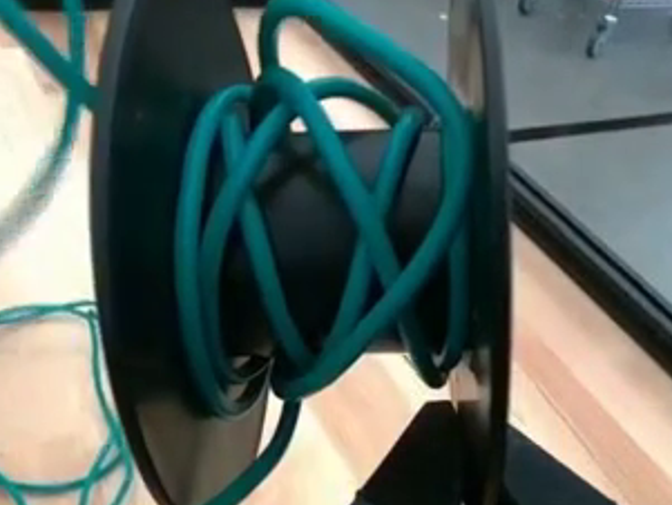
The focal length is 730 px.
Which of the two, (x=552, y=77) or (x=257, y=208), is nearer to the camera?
(x=257, y=208)

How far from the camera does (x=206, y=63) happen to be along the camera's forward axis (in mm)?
108

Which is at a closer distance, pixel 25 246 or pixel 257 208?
pixel 257 208

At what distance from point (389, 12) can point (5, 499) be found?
2797 millimetres

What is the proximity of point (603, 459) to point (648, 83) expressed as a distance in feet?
9.23

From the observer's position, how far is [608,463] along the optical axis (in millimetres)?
305

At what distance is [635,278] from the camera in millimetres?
387

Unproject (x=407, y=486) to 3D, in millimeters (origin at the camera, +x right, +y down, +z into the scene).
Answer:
(8, 25, 75)

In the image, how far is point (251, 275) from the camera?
10.0 centimetres

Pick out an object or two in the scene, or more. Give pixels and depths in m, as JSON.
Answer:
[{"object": "spool", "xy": [315, 222], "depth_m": 0.099}]

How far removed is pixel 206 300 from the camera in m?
0.10

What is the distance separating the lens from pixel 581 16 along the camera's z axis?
3.20m

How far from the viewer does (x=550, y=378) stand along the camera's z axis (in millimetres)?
344

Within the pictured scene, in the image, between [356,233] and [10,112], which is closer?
[356,233]

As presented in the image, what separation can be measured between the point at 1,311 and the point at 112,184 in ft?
0.90

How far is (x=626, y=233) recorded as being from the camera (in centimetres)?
191.2

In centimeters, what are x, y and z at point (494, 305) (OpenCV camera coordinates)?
(1.6, 0.5, 7.3)
